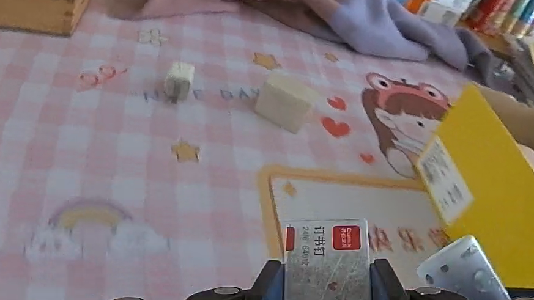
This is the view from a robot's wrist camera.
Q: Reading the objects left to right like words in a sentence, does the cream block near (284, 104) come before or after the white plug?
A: after
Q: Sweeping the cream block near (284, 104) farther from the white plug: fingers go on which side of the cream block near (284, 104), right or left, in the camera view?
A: left
